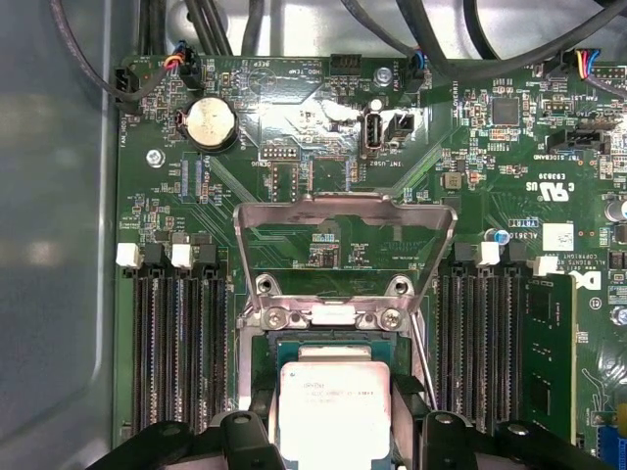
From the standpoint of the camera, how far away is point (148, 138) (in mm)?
162

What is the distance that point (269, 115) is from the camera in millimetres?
163

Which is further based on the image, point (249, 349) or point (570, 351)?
point (249, 349)

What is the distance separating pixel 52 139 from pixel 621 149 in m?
0.219

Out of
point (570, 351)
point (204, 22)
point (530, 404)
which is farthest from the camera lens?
point (204, 22)

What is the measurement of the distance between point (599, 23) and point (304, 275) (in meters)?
0.153

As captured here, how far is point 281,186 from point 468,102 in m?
0.087

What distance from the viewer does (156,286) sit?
0.157 meters

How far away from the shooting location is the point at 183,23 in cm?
17.8

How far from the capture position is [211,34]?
0.174 metres

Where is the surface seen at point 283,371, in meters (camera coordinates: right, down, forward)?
(-0.011, 0.050, 0.148)

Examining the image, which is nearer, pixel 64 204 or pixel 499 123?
pixel 64 204

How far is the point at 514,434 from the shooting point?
101 millimetres

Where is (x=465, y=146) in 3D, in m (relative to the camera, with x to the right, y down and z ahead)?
(0.065, -0.040, 0.163)

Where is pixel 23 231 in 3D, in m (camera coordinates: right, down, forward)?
(-0.085, -0.003, 0.112)

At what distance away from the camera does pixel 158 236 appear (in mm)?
162

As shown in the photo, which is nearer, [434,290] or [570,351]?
[570,351]

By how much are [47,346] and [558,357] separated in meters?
0.172

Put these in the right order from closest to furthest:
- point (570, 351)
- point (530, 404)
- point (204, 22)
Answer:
point (570, 351)
point (530, 404)
point (204, 22)

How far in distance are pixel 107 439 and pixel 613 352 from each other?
215 millimetres

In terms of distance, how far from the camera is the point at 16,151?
0.109 m

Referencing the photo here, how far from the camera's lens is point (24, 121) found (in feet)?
0.367

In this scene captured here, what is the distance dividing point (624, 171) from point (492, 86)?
0.219 feet
